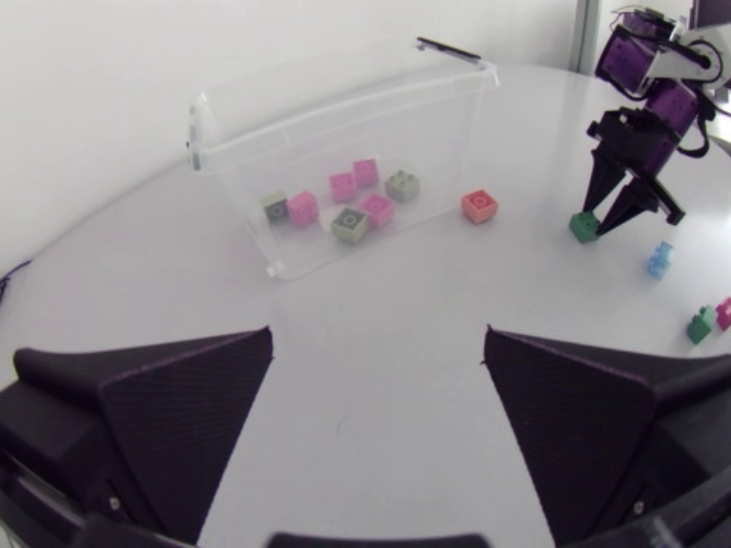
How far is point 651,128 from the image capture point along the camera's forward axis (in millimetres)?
230

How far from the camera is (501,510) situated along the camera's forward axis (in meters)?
0.201

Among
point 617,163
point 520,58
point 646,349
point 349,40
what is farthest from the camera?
point 520,58

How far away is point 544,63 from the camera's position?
0.981 m

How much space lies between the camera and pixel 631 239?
1.124 ft

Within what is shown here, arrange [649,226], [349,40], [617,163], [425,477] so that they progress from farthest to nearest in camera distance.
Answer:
[349,40]
[649,226]
[617,163]
[425,477]

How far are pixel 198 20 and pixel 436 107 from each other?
47.5 centimetres

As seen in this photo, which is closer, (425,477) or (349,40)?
(425,477)

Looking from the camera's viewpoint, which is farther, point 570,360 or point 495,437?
point 495,437

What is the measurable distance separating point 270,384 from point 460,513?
0.193 meters

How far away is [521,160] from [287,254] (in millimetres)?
369

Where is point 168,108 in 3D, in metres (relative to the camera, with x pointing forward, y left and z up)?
(0.499, 0.362, 0.290)

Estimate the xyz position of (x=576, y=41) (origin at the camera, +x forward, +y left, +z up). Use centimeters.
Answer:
(67.9, -60.0, 65.0)

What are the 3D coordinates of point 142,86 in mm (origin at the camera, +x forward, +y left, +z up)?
(441, 393, 315)

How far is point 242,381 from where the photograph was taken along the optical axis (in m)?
0.088

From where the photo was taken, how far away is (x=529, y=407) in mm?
78

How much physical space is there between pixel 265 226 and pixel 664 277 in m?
0.448

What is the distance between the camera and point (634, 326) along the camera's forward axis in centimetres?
27.3

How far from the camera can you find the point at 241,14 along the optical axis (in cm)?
45.4

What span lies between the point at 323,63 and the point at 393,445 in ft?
1.327

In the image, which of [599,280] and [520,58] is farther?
[520,58]

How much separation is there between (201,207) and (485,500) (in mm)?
499

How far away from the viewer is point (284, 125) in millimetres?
218
